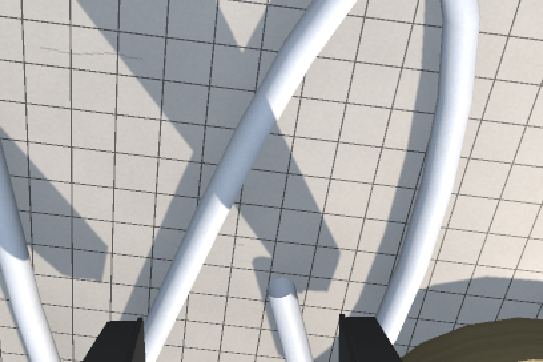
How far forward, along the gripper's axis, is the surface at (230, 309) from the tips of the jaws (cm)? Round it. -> 1 centimetre in the pointing direction.
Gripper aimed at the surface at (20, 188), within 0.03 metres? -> no
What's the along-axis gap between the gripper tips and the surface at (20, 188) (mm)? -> The surface at (20, 188): 5 millimetres.
